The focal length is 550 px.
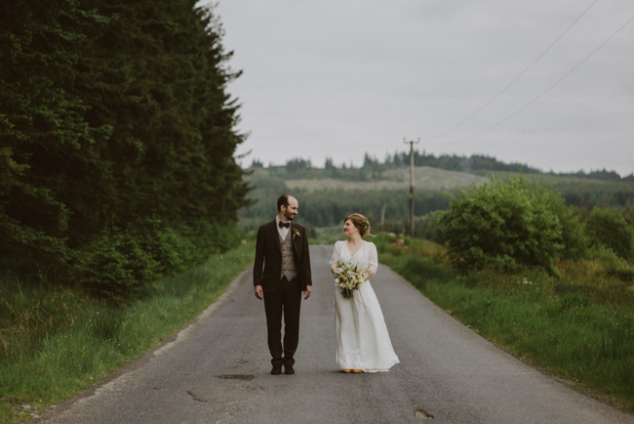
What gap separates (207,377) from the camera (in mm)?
7250

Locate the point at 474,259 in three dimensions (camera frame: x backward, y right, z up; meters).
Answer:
(-18.89, 5.36, -1.61)

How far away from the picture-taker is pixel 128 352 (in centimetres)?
841

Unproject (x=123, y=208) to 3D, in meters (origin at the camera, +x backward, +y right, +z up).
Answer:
(-16.77, -5.85, 0.10)

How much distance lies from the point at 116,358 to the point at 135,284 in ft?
21.3

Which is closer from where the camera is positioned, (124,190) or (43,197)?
(43,197)

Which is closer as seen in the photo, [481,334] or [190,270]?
[481,334]

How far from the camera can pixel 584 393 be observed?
662cm

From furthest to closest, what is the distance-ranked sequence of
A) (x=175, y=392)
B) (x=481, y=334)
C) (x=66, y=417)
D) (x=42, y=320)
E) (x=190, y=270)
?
(x=190, y=270)
(x=481, y=334)
(x=42, y=320)
(x=175, y=392)
(x=66, y=417)

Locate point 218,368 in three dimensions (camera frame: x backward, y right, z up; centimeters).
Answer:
(-777, -137, -219)

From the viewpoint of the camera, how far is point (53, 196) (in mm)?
11797

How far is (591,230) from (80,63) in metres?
48.7

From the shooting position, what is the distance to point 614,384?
6.64m

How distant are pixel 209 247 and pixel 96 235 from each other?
14.5 m

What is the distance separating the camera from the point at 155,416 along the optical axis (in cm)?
556

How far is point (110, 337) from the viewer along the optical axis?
28.8ft

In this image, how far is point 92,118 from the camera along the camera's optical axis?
14.4 metres

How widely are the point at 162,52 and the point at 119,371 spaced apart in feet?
46.6

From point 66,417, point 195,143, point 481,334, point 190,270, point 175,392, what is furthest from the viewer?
point 195,143

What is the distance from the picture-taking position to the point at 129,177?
15.9 meters

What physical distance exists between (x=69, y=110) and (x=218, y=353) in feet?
21.7

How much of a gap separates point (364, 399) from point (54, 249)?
8090 mm

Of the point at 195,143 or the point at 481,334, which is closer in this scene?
the point at 481,334
